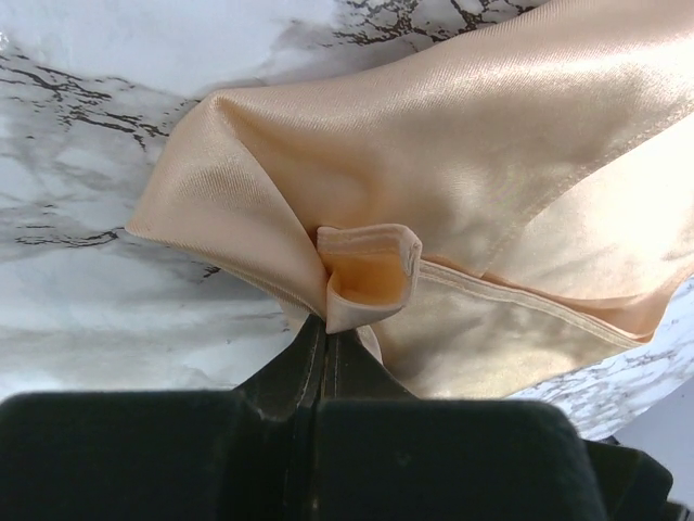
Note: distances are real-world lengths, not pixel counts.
Input: Next, the distance between point <240, 46> and point <600, 244>.
Output: ~18.1 centimeters.
Input: What's the camera depth reading for point <240, 46>?
Output: ~9.0 centimeters.
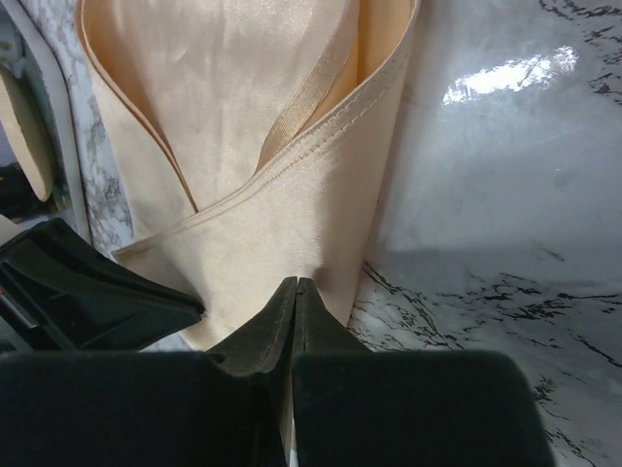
Input: Next, the distance between point <88, 165> and point <381, 216>.
Output: ~41.1 centimeters.
Input: What's the camera depth reading for point <365, 241>?
Output: ~14.8 centimeters.
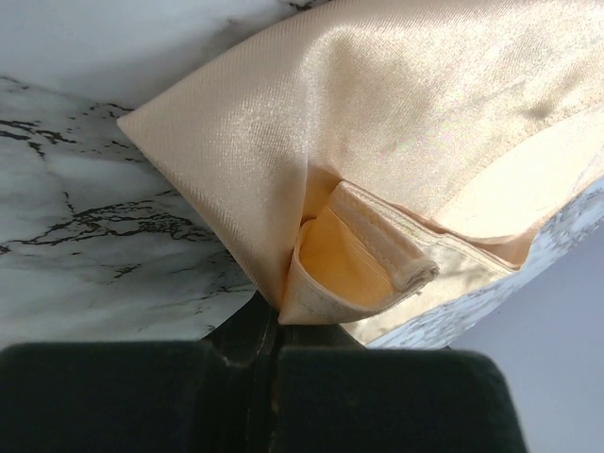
Input: Next, the distance between point <378, 289> and point <249, 50>.
Output: ~6.3 centimeters.
Input: What's the camera depth reading for point <250, 65>?
Output: ~7.2 centimeters.
